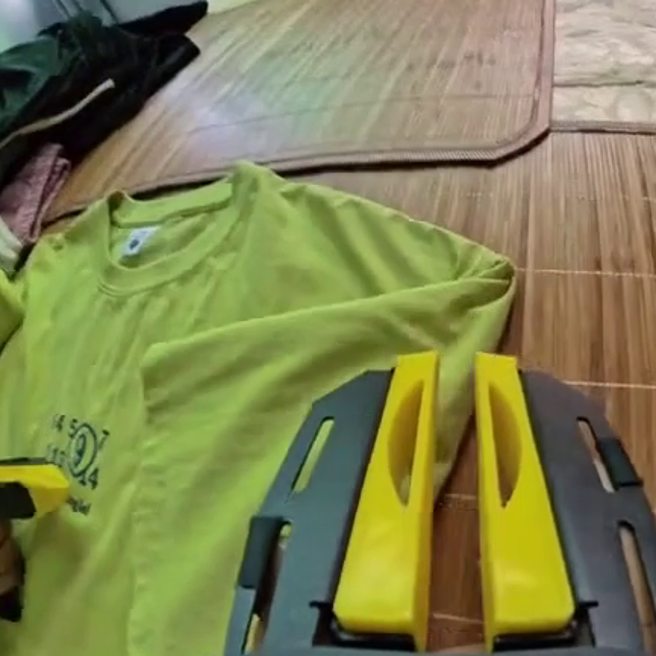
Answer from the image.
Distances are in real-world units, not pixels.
Q: Give an estimate of the distance between the spot at 234,143 and the spot at 444,532. Answer in a sentence.
A: I'd say 426 millimetres.
Q: how far is the spot at 134,565 from the spot at 600,100 in real life
Tell me briefly.
A: About 507 millimetres, straight-line.
Q: From this vantage point, how far off is the spot at 531,211? Tell me briefly.
A: Roughly 256 millimetres.
Q: From the camera's point of view, which is nearer: the spot at 234,143 or the spot at 444,532? Answer in a sentence.
A: The spot at 444,532 is nearer.
